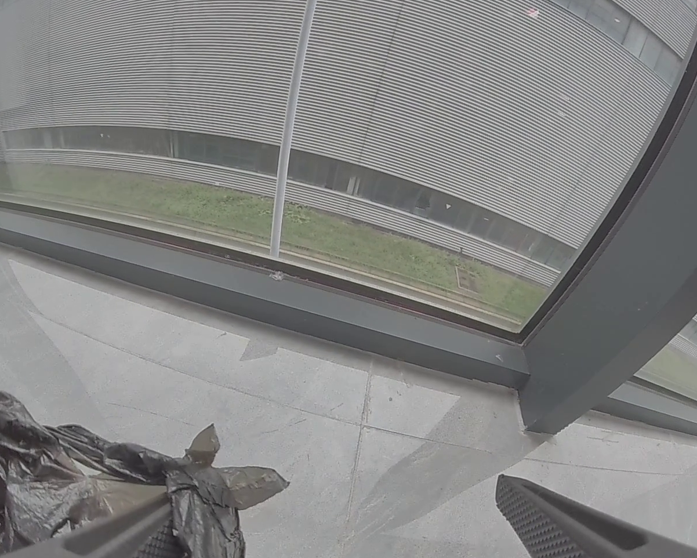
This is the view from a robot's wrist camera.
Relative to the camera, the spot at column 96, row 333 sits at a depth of 0.350m.
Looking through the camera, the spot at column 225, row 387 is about 0.338m away.
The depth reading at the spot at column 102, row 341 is 0.344m.
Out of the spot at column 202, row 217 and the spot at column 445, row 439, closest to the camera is the spot at column 445, row 439.
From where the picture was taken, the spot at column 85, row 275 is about 0.424m away.
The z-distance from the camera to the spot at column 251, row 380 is 0.354m.
